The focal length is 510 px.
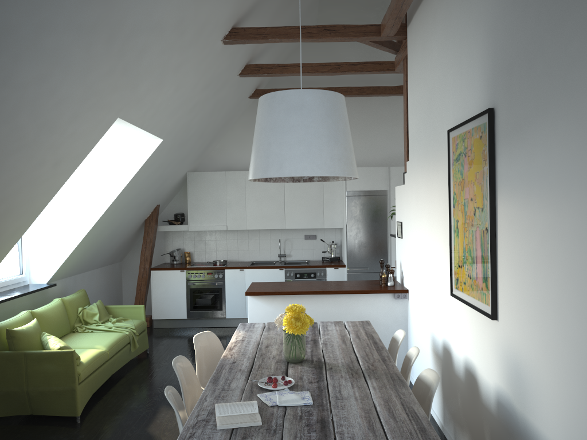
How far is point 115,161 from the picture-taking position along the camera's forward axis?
584cm

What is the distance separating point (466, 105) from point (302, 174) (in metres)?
1.25

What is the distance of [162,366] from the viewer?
577 cm

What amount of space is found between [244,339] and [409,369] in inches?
48.4

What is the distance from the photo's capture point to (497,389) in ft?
9.38

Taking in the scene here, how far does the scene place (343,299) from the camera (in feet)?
17.3

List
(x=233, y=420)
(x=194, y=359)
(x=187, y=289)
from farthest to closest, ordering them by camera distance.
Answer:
(x=187, y=289) > (x=194, y=359) > (x=233, y=420)

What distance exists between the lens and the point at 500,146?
275 cm

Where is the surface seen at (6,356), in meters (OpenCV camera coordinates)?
(-2.42, 1.15, 4.28)

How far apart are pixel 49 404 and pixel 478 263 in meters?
3.66

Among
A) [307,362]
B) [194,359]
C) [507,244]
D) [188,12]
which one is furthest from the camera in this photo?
[194,359]

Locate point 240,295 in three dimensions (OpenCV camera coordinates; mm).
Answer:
(-792, 1126, 7591)

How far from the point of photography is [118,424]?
4.24m

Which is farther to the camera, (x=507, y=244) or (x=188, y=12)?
(x=188, y=12)

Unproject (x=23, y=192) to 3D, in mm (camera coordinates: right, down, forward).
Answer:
(-2074, -209, 3900)

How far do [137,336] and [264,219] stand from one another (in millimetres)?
2760

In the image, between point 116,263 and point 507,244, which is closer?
point 507,244

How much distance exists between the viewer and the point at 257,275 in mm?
7577

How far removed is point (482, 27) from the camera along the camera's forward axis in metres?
2.99

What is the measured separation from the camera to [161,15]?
12.4 ft

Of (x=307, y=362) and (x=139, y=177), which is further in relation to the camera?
(x=139, y=177)

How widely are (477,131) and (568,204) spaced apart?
1068 millimetres

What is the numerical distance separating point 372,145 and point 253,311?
4041 mm
